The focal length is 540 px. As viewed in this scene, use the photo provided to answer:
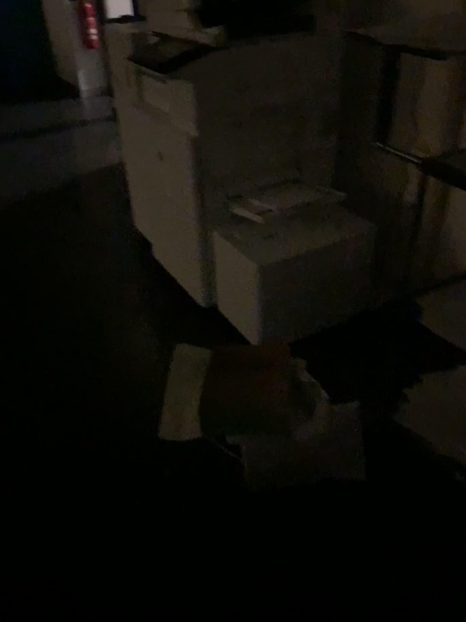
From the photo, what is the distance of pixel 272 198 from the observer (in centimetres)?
203

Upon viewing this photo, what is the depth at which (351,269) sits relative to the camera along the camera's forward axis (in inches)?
83.9

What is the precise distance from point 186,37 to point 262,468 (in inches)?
57.7

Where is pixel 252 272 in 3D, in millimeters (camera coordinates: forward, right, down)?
(1961, 69, -140)

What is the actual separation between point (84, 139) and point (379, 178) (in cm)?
299

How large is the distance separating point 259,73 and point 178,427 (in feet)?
4.14

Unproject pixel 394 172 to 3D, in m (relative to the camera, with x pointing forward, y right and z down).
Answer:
(2.14, 0.64, -0.55)

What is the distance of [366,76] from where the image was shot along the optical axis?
2057 millimetres

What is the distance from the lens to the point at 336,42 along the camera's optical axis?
80.5 inches

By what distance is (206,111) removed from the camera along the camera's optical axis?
6.19 ft

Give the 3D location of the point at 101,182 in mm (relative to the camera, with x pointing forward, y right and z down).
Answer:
(3590, -869, -848)

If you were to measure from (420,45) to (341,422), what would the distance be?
1.25 metres

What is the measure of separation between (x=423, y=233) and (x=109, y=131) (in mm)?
3221

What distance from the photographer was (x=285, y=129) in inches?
78.8

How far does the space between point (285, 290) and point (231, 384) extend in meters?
0.47

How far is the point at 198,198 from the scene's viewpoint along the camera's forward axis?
2046 mm

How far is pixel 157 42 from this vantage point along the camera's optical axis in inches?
83.7

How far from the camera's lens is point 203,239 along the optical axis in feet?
6.80
